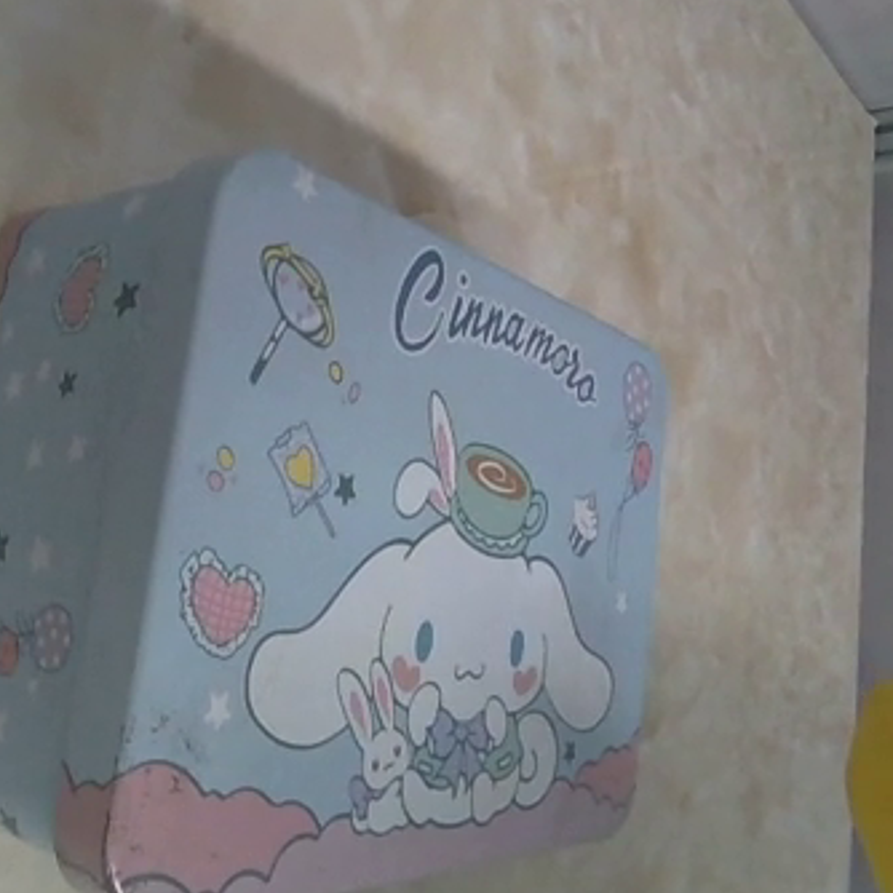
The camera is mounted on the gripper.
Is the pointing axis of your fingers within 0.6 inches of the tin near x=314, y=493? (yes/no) no
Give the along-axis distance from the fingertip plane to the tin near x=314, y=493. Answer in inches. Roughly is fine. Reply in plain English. Roughly 4 inches ahead of the tips.
